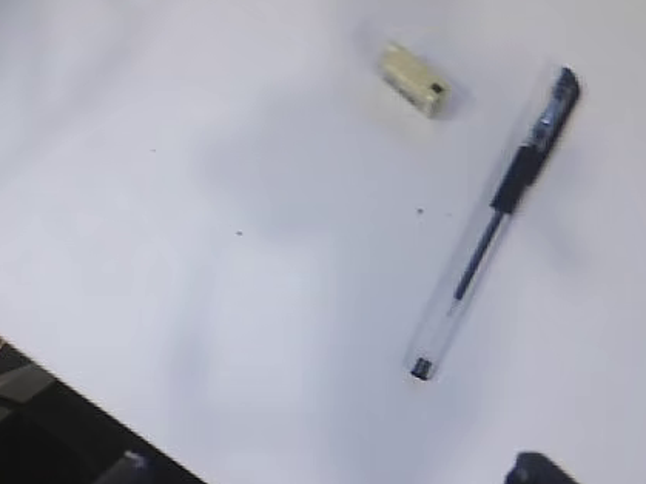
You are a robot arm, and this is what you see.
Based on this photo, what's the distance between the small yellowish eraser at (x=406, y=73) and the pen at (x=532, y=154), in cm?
roughly 6.6 centimeters
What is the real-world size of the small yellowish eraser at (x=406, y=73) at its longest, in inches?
roughly 1.3 inches
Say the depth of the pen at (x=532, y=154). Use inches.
roughly 13.1 inches
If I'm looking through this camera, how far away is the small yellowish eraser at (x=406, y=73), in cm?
roughly 32.4 centimeters
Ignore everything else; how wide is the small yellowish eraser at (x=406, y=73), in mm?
roughly 17 millimeters
